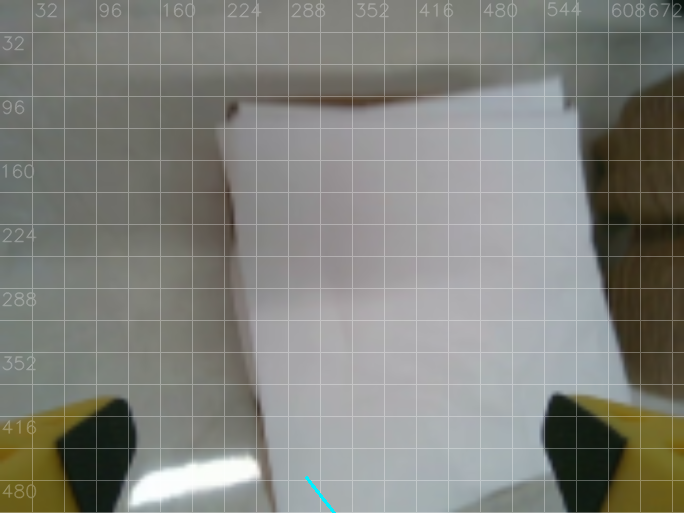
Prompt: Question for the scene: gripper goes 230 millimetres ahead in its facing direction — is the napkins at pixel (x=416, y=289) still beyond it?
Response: no

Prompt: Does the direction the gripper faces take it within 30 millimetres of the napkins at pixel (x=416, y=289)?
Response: no

